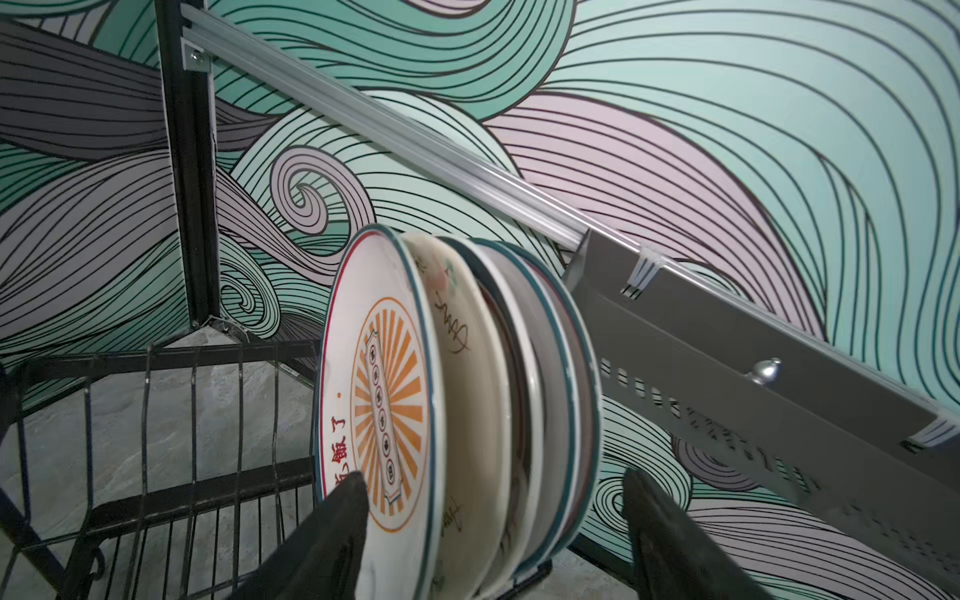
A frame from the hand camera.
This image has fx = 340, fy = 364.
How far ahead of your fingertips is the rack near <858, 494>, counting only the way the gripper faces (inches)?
2.8 inches in the pointing direction.
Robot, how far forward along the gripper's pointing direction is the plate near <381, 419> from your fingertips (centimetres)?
That'd be 7.1 centimetres.
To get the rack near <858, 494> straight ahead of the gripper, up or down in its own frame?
In the gripper's own frame, pointing straight at the rack near <858, 494> requires the gripper to move down.
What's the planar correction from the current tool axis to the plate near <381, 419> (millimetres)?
Move the gripper 59 millimetres left and 48 millimetres down.
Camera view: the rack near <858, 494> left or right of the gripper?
My answer: right.
